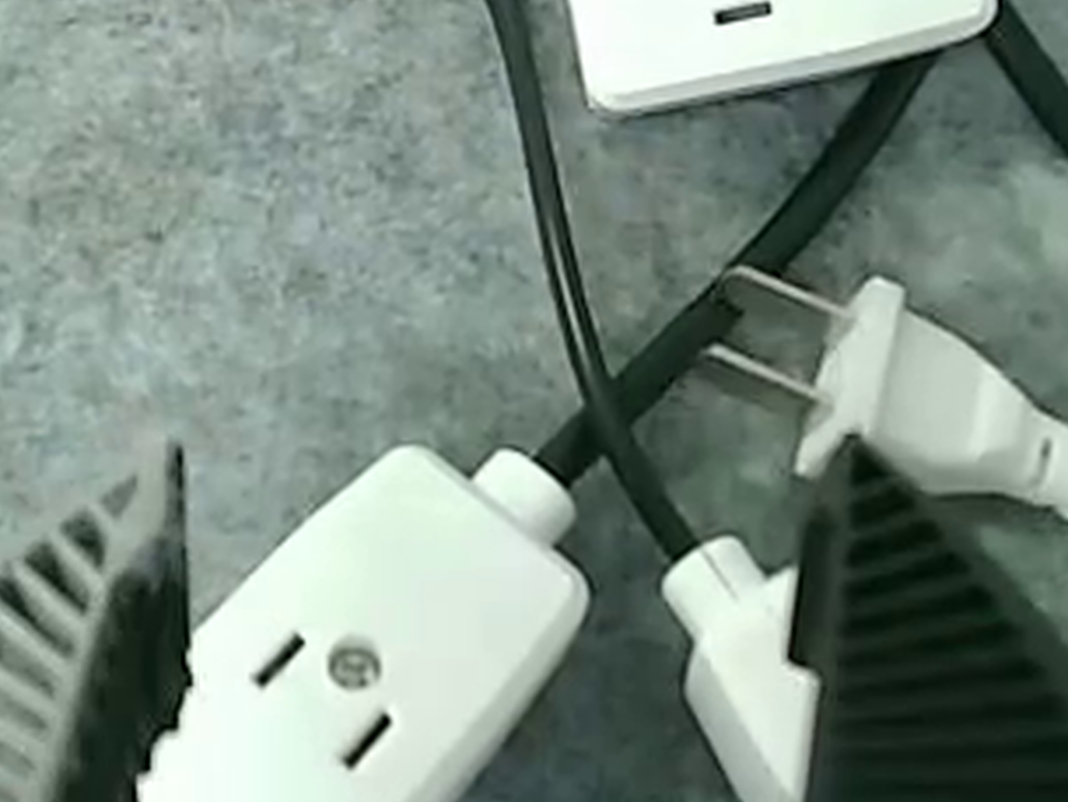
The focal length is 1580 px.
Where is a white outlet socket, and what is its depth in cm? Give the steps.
Location: (362, 698)
Opposite edges: (245, 578), (476, 778)
Size in the image = √((476 − 245)² + (778 − 578)²) = 306 px
True size ≈ 3.1 cm
Distance from the camera = focal length × true size ÷ size in the image = 1580 × 3.1 ÷ 306 = 16.0 cm
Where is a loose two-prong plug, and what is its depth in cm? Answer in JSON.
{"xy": [922, 404], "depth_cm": 17.8}
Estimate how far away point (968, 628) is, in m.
0.095
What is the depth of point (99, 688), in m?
0.095
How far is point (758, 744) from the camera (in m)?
0.150
